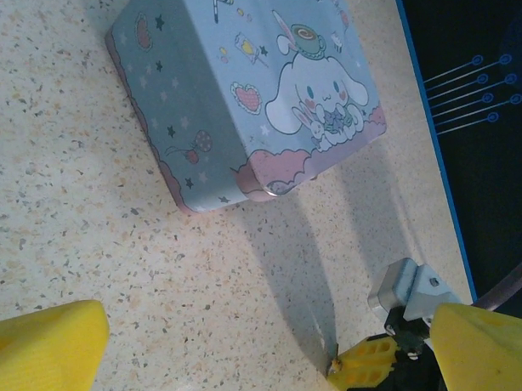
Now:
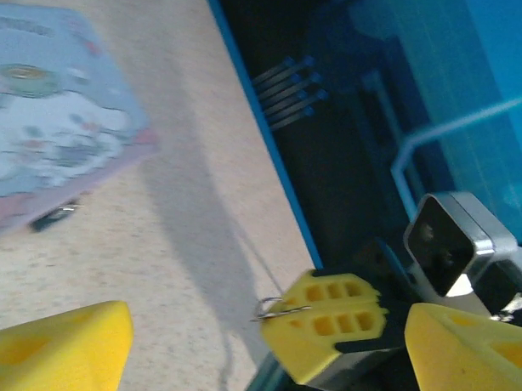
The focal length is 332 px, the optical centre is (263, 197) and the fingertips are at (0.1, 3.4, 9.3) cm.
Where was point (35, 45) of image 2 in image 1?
[312, 8]
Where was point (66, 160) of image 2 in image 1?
[330, 126]
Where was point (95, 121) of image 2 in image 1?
[347, 91]
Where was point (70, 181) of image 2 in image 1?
[332, 148]
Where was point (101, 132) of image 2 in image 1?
[350, 103]
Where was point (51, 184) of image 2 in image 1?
[321, 148]
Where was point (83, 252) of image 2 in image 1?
[293, 227]
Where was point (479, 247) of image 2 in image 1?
out of view
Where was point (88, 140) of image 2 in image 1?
[343, 110]
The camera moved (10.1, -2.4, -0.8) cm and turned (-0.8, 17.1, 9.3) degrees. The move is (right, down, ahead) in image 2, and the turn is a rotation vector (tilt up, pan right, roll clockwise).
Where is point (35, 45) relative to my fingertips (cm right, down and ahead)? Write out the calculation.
Match in image 1: (312, 8)
Lens distortion: small
Without the rotation = (312, 8) rotated by (0.8, -17.1, -9.3) degrees = (180, 2)
Disparity in x = 180 - 35 = 145 px
Pixels from centre = 180 - 263 = -83 px
Depth = (focal length * move right - pixels from centre * move ahead) / disparity = (332 * 10.1 - (-83) * (-0.8)) / 145 = (3353.2 - 66.4) / 145 = 3286.8 / 145 = 22.7 cm
Right of the camera: about -15.9 cm
Down from the camera: about -10.5 cm
Offset = (right, down, depth) - fingertips = (-15.9, -10.5, 22.7) - (0.1, 3.4, 9.3) = (-16.0, -13.9, 13.4) cm
Is that point where the fingertips would close? no
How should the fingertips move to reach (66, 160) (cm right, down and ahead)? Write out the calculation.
Match in image 1: (330, 126)
Lens distortion: small
Without the rotation = (330, 126) rotated by (0.8, -17.1, -9.3) degrees = (218, 120)
Disparity in x = 218 - 66 = 152 px
Pixels from centre = 218 - 263 = -45 px
Depth = (focal length * move right - pixels from centre * move ahead) / disparity = (332 * 10.1 - (-45) * (-0.8)) / 152 = (3353.2 - 36) / 152 = 3317.2 / 152 = 21.8 cm
Right of the camera: about -13.1 cm
Down from the camera: about -2.5 cm
Offset = (right, down, depth) - fingertips = (-13.1, -2.5, 21.8) - (0.1, 3.4, 9.3) = (-13.2, -5.9, 12.5) cm
Is that point where the fingertips would close? no
